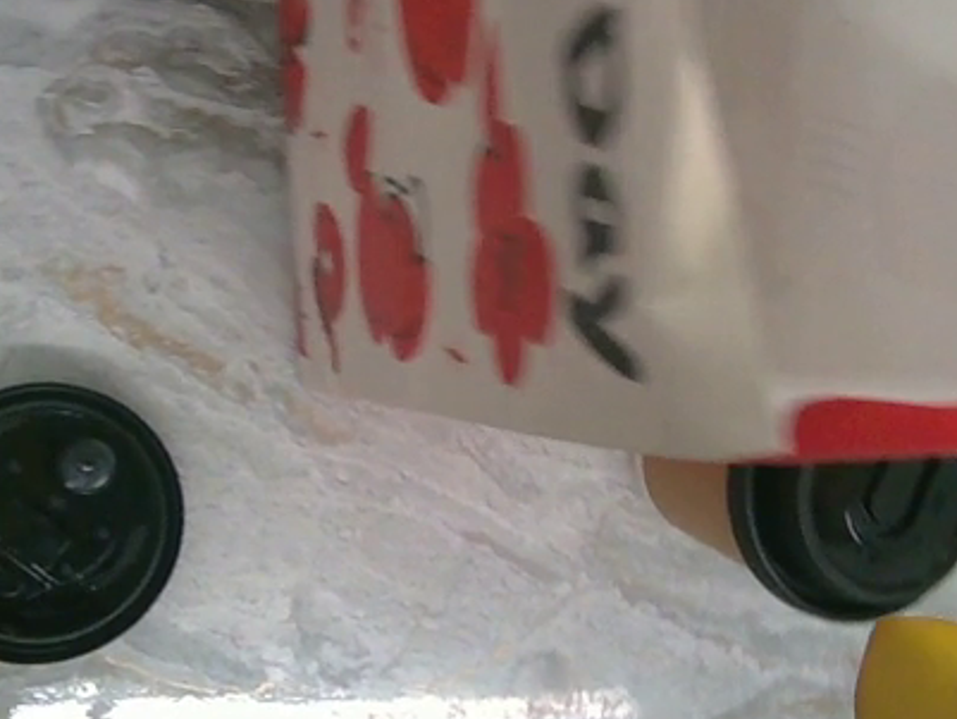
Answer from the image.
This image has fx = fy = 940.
If the black lid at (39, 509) were knocked straight sideways toward the closer of the photo's left and right edges, which edge would it head for, right or left?
1: left
2: right
1
To centre the black lid in the photo, should the camera be panned left or right?
1: left
2: right
1
